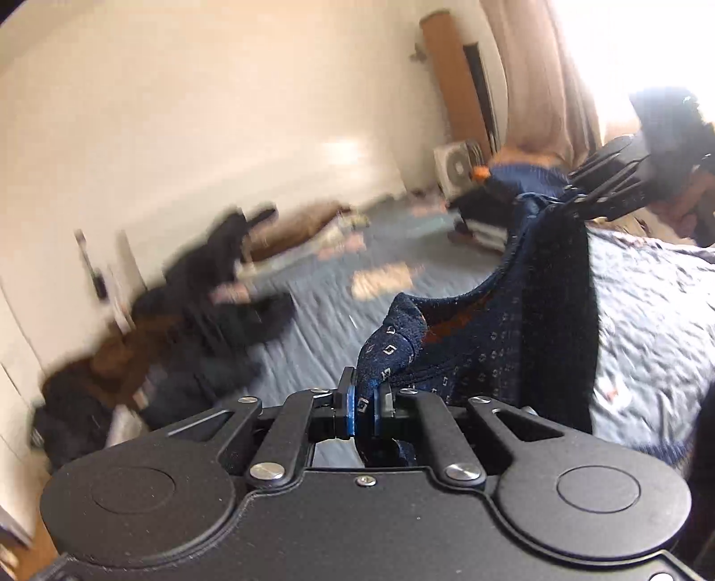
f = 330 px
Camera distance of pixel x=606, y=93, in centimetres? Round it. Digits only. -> 108
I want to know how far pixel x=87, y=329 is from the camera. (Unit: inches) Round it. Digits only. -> 62
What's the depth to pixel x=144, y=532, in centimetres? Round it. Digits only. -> 4
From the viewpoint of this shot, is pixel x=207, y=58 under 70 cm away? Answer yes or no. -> No.
